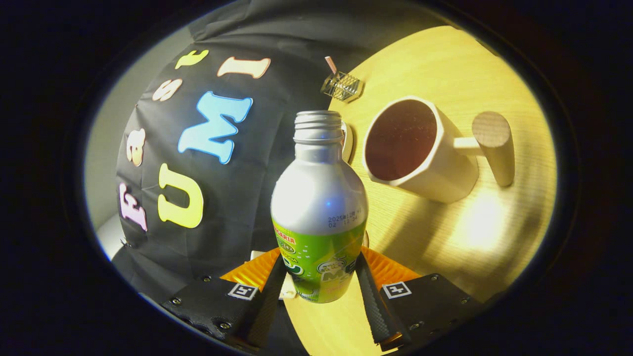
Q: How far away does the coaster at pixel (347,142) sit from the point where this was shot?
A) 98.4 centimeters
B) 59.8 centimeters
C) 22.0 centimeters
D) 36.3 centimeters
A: D
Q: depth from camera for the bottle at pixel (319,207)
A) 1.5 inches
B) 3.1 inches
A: B
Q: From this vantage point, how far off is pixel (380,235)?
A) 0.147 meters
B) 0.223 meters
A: B
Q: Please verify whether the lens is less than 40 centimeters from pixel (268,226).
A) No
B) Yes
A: A
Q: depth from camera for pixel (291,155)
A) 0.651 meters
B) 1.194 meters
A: A
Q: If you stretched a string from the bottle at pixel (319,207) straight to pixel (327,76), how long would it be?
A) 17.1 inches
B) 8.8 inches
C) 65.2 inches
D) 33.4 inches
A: D
